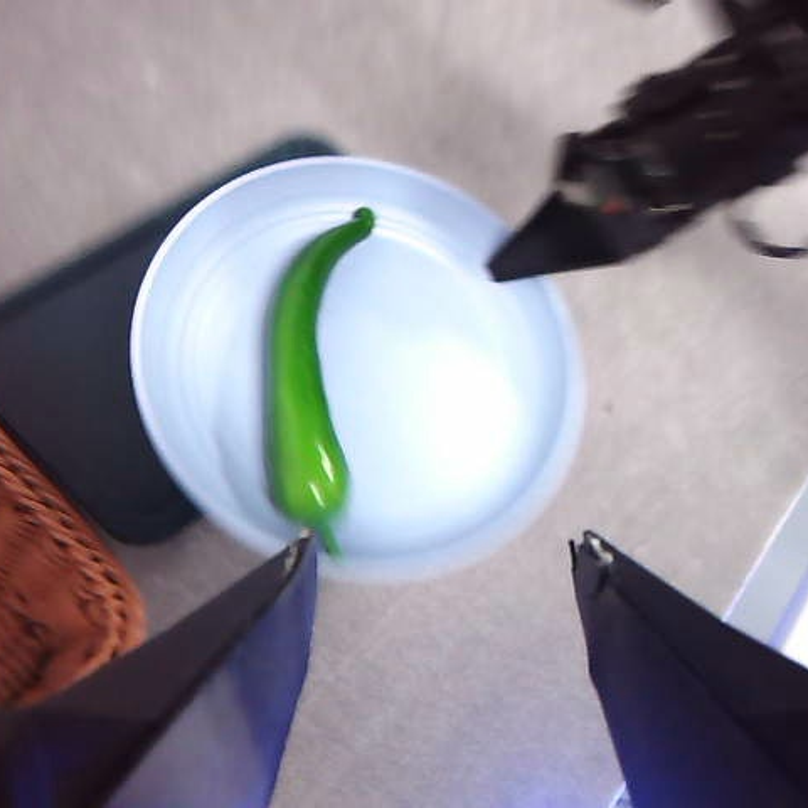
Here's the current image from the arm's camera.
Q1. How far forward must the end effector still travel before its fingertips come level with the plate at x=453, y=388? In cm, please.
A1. 30 centimetres

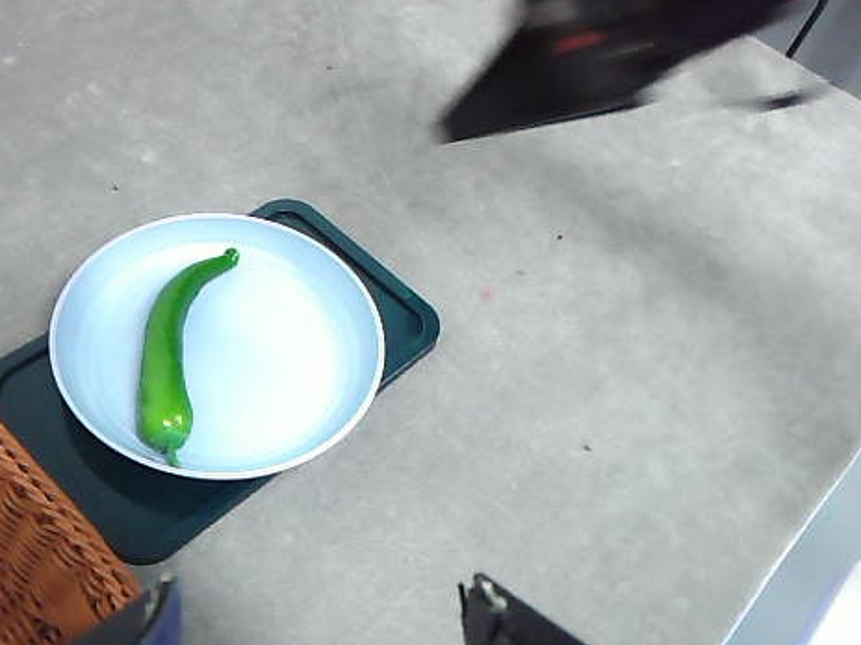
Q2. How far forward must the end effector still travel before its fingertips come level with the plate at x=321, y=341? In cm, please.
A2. 43 centimetres

